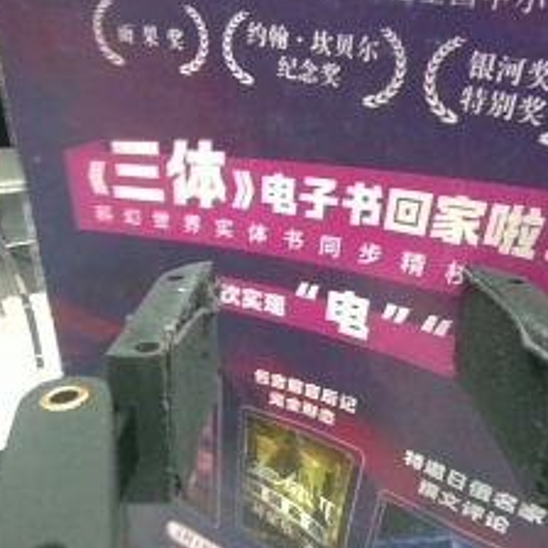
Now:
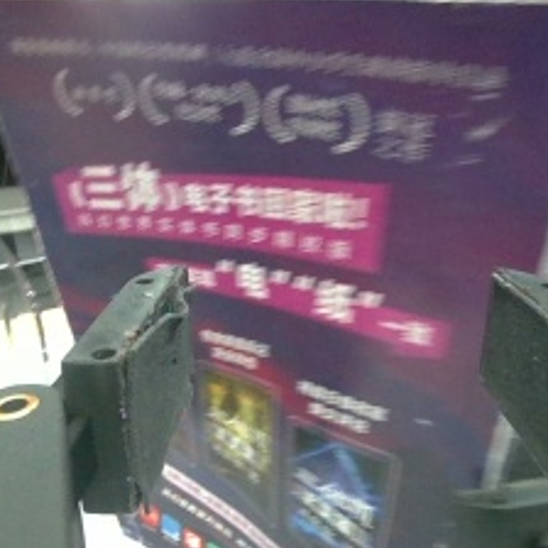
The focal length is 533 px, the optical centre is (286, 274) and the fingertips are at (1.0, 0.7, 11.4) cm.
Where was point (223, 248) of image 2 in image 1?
[311, 267]
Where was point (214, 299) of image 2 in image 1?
[284, 333]
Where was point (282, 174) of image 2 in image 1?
[428, 172]
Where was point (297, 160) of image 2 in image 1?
[459, 152]
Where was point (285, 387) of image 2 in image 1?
[376, 454]
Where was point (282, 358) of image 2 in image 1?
[379, 417]
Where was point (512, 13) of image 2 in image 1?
out of view
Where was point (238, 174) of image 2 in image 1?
[355, 167]
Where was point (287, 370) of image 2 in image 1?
[384, 433]
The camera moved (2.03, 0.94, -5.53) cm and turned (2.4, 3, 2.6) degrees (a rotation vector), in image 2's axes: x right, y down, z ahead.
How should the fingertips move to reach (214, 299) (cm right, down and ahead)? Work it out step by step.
In image 1: (284, 333)
Lens distortion: small
With the camera's turn undone = (284, 333) rotated by (-2.4, -3, -2.6) degrees = (259, 356)
Shift in y = 356 - 299 = 57 px
Pixels from centre = 356 - 274 = 82 px
Depth = (focal length × move down - pixels from centre × move ahead) / shift = (533 × 0.94 - 82 × (-5.53)) / 57 = (501.02 - (-453.46)) / 57 = 954.48 / 57 = 16.7 cm
Right of the camera = (x - centre x) × depth / focal length = (214 - 286) × 16.7 / 533 = -2.3 cm
Down from the camera = (y - centre y) × depth / focal length = (299 - 274) × 16.7 / 533 = 0.8 cm
Offset = (right, down, depth) - fingertips = (-2.3, 0.8, 16.7) - (1.0, 0.7, 11.4) = (-3.3, 0.1, 5.3) cm
If I closed now, would that point be between the fingertips? no
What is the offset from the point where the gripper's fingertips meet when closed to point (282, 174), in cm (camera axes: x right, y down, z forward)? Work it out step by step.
In image 1: (428, 172)
Lens distortion: small
With the camera's turn undone = (428, 172) rotated by (-2.4, -3, -2.6) degrees = (393, 190)
Shift in x = 393 - 282 = 111 px
Pixels from centre = 393 - 286 = 107 px
Depth = (focal length × move right - pixels from centre × move ahead) / shift = (533 × 2.03 - 107 × (-5.53)) / 111 = (1081.99 - (-591.71)) / 111 = 1673.7 / 111 = 15.1 cm
Right of the camera = (x - centre x) × depth / focal length = (282 - 286) × 15.1 / 533 = -0.1 cm
Down from the camera = (y - centre y) × depth / focal length = (174 - 274) × 15.1 / 533 = -2.8 cm
Offset = (right, down, depth) - fingertips = (-0.1, -2.8, 15.1) - (1.0, 0.7, 11.4) = (-1.1, -3.5, 3.7) cm
If I closed now, would that point be between the fingertips? no
